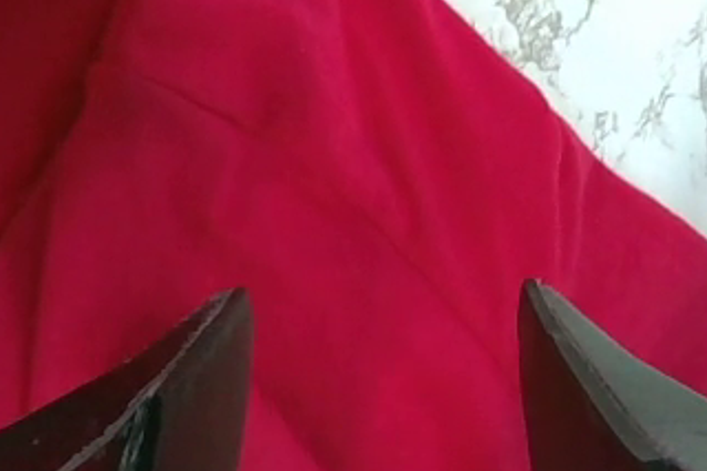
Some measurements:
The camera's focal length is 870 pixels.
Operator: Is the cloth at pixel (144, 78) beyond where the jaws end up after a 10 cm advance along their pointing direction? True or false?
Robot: False.
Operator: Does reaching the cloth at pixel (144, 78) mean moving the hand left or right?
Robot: I'm going with left.
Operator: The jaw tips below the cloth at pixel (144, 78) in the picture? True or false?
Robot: True.
